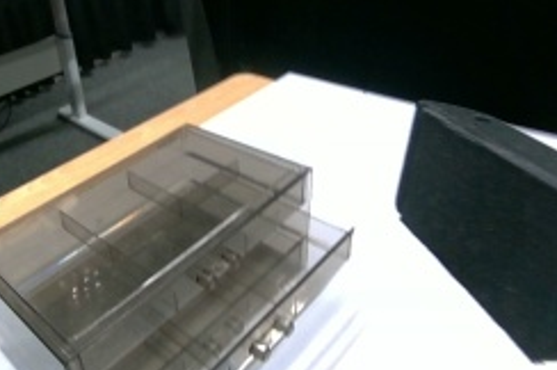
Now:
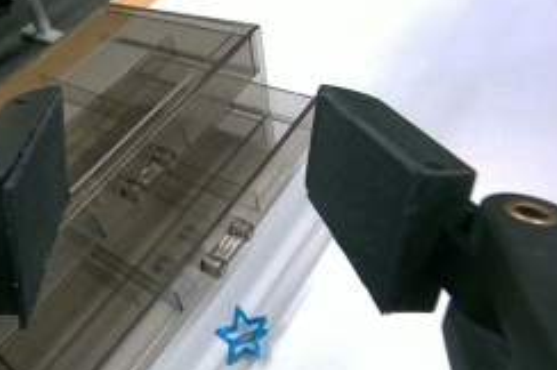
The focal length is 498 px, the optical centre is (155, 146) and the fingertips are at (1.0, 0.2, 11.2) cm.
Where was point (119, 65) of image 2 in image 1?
[190, 174]
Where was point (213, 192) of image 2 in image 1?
[257, 293]
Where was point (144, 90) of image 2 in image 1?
[211, 200]
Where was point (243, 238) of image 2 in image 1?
[284, 333]
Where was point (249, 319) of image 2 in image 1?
out of view
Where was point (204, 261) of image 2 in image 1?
[253, 346]
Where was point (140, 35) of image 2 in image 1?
[210, 154]
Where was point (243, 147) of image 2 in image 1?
[282, 261]
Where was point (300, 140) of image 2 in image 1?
[332, 264]
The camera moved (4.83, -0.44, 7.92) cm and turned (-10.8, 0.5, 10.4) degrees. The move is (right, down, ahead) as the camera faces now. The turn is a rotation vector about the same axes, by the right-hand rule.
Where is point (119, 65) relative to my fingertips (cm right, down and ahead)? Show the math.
Same point in image 1: (190, 174)
Lens distortion: small
Without the rotation = (190, 174) rotated by (10.8, -0.5, -10.4) degrees = (182, 74)
Disparity in x = 182 - 119 = 63 px
Pixels from centre = 182 - 155 = 27 px
Depth = (focal length × move right - pixels from centre × move ahead) / disparity = (498 × 4.83 - 27 × 7.92) / 63 = (2405.34 - 213.84) / 63 = 2191.5 / 63 = 34.8 cm
Right of the camera = (x - centre x) × depth / focal length = (119 - 155) × 34.8 / 498 = -2.5 cm
Down from the camera = (y - centre y) × depth / focal length = (65 - 146) × 34.8 / 498 = -5.7 cm
Offset = (right, down, depth) - fingertips = (-2.5, -5.7, 34.8) - (1.0, 0.2, 11.2) = (-3.5, -5.9, 23.6) cm
Is that point where the fingertips would close? no
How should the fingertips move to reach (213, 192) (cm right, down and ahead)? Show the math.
Same point in image 1: (257, 293)
Lens distortion: small
Without the rotation = (257, 293) rotated by (10.8, -0.5, -10.4) degrees = (265, 176)
Disparity in x = 265 - 213 = 52 px
Pixels from centre = 265 - 155 = 110 px
Depth = (focal length × move right - pixels from centre × move ahead) / disparity = (498 × 4.83 - 110 × 7.92) / 52 = (2405.34 - 871.2) / 52 = 1534.14 / 52 = 29.5 cm
Right of the camera = (x - centre x) × depth / focal length = (213 - 155) × 29.5 / 498 = 3.4 cm
Down from the camera = (y - centre y) × depth / focal length = (192 - 146) × 29.5 / 498 = 2.7 cm
Offset = (right, down, depth) - fingertips = (3.4, 2.7, 29.5) - (1.0, 0.2, 11.2) = (2.4, 2.5, 18.3) cm
Is that point where the fingertips would close? no
